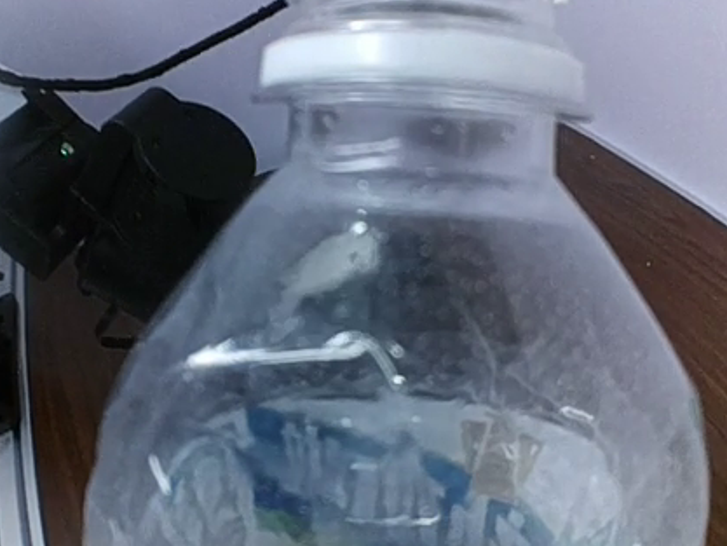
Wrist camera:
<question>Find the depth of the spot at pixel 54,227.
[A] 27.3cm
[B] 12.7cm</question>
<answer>A</answer>
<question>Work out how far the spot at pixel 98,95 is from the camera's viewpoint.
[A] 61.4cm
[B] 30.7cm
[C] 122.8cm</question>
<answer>A</answer>
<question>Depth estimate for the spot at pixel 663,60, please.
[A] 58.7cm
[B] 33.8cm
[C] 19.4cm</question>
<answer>A</answer>
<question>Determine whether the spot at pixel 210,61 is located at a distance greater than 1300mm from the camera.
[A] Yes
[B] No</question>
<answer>B</answer>
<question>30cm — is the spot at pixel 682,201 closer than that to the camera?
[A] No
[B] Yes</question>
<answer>A</answer>
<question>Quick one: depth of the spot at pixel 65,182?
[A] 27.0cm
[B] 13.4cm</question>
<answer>A</answer>
